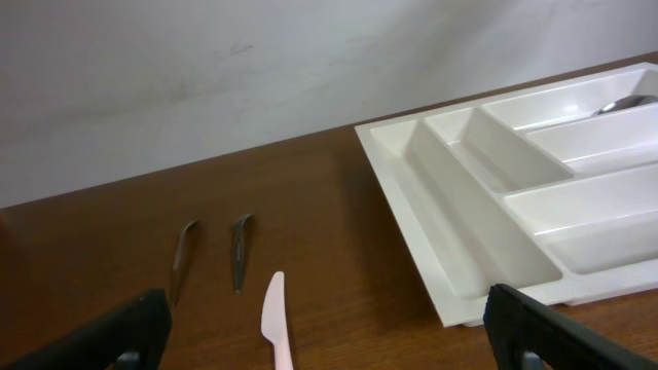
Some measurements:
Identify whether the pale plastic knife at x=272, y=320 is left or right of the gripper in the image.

left

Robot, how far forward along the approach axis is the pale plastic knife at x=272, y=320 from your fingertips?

roughly 5.5 in

